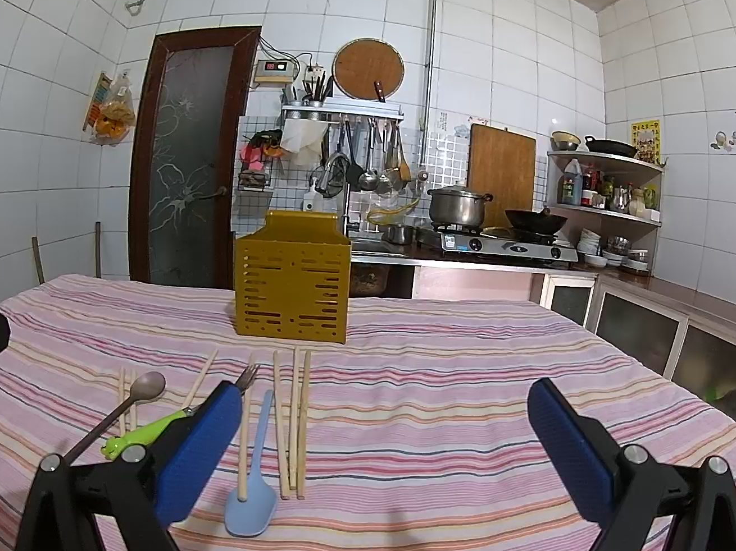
table pixel: 466,377
brown spoon (x, y): 123,408
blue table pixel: Not in view
pixel of the pot: 458,206
